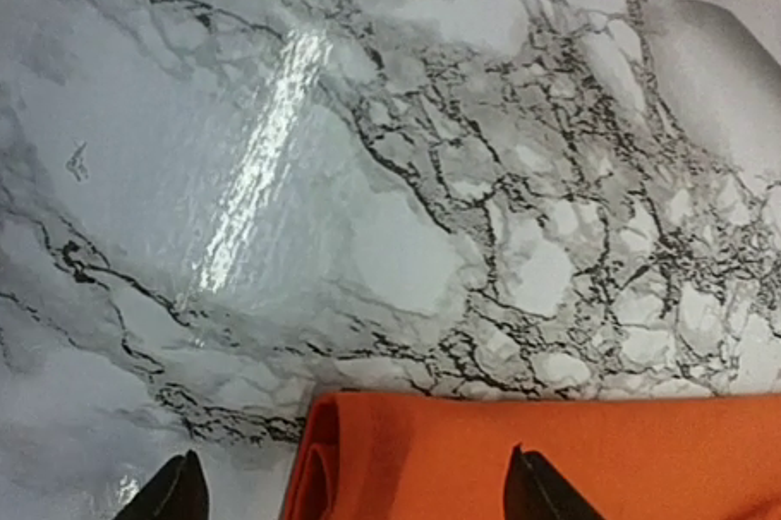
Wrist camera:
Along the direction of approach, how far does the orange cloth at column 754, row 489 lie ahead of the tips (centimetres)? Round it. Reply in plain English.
Along where the gripper points, the separation between its tips and the orange cloth at column 754, row 489 is 6 centimetres.
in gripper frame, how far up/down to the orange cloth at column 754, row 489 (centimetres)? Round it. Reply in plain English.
The up/down move of the end effector in its own frame that lines it up with the orange cloth at column 754, row 489 is 13 centimetres down.
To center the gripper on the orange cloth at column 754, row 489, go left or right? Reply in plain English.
With respect to the fingers, the orange cloth at column 754, row 489 is located on the right.
